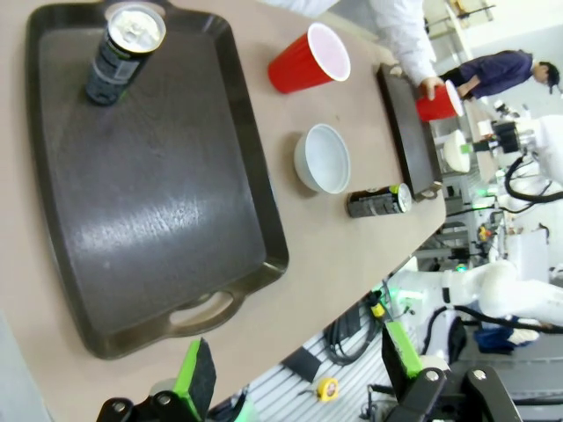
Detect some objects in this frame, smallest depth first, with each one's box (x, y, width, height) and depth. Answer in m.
- black beverage can: [85, 4, 81, 102]; 0.211 m
- black serving tray: [26, 1, 263, 357]; 0.339 m
- black beverage can: [347, 184, 66, 34]; 0.514 m
- white bowl: [294, 124, 56, 70]; 0.541 m
- yellow tape measure: [317, 378, 22, 24]; 0.702 m
- white bowl: [443, 130, 28, 43]; 0.766 m

